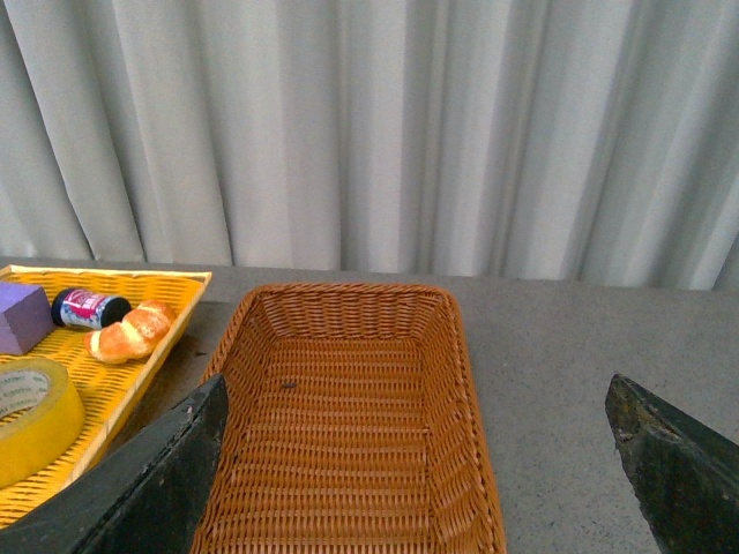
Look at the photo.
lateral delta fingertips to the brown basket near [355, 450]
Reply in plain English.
Close to 0.9 inches to the left.
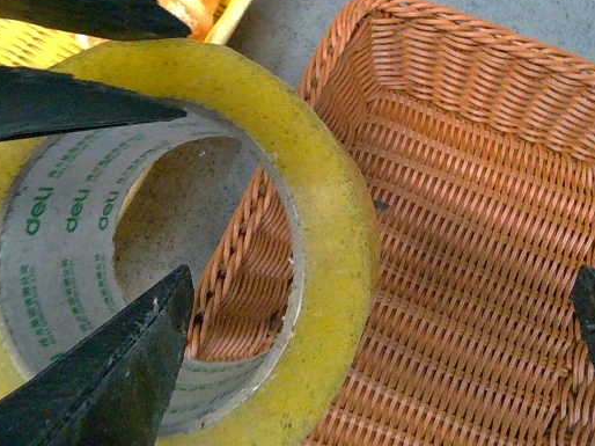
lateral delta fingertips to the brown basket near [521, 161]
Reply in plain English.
Close to 4.6 inches to the right.
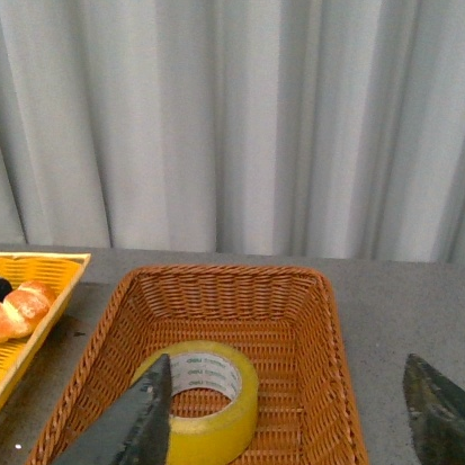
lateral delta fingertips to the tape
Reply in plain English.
Close to 1.5 inches to the left.
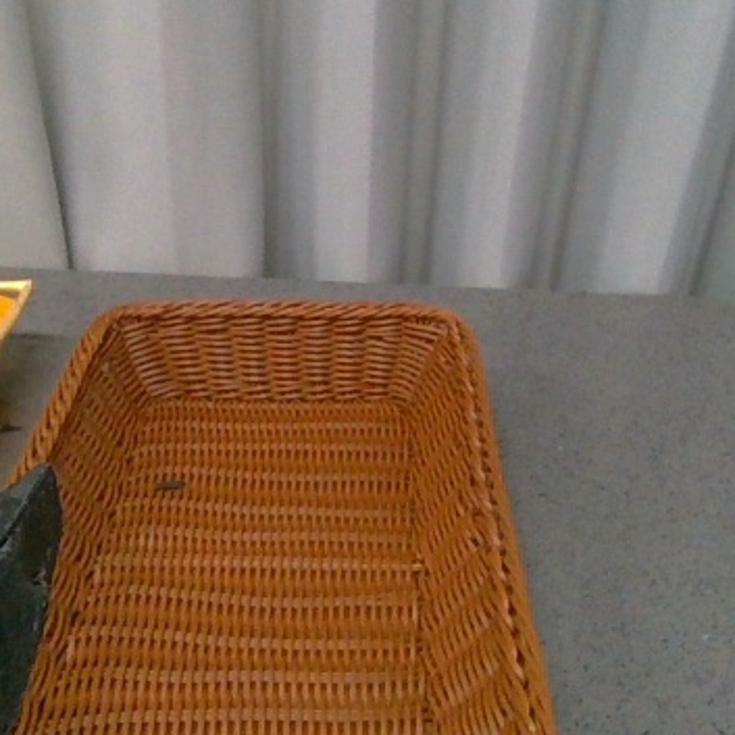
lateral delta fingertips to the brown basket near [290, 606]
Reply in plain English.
Close to 0.9 inches to the left.
